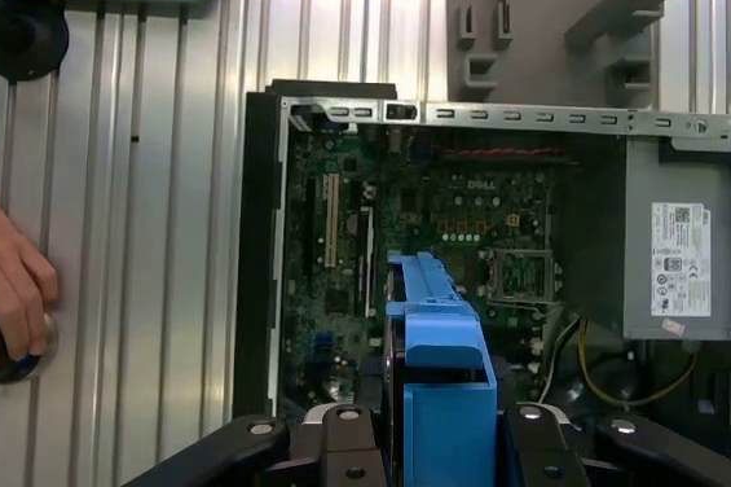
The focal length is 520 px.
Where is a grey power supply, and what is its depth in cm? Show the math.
Pixel: (678, 241)
Edges: (648, 339), (651, 139)
Apparent size = √((651 − 648)² + (339 − 139)²) = 200 px
Real size ≈ 13.8 cm
Depth = focal length × real size / apparent size = 520 × 13.8 / 200 = 35.9 cm
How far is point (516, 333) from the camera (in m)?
0.484
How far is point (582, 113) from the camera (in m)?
0.340
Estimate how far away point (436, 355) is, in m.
0.122
